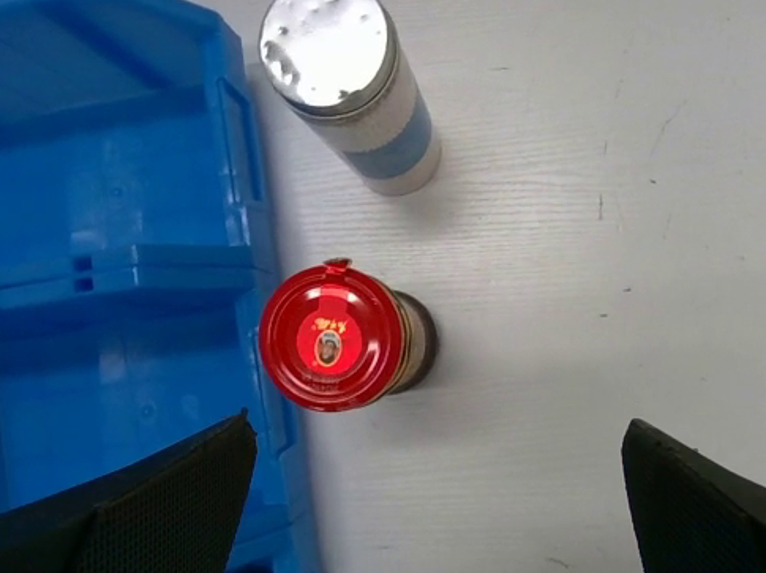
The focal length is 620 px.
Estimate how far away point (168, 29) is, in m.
0.349
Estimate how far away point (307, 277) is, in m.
0.275
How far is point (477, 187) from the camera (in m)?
0.401
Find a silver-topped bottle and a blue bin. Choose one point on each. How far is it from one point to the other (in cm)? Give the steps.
Silver-topped bottle: at (334, 60), depth ≈ 25.9 cm
Blue bin: at (117, 265), depth ≈ 31.1 cm
Offset in the image plane ≈ 14.4 cm
Depth offset = 31.1 - 25.9 = 5.2 cm
Distance = sqrt(offset in the image plane^2 + depth offset^2) = sqrt(14.4^2 + 5.2^2) = 15.3 cm
